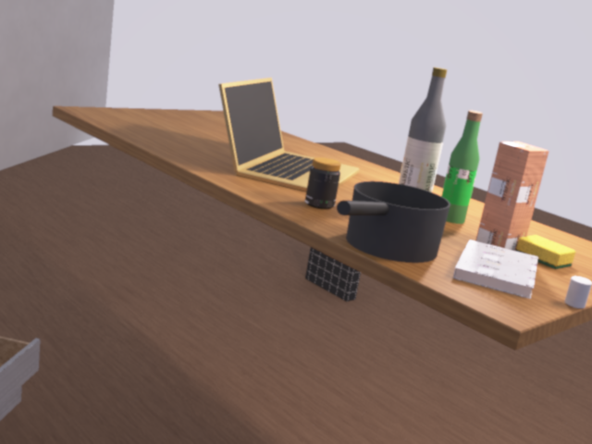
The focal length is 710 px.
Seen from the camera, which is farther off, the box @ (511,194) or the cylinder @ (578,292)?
The box.
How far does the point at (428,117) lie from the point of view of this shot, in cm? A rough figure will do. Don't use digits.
One hundred forty-eight centimetres.
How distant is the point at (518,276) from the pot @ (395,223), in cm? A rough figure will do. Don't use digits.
Twenty-two centimetres.
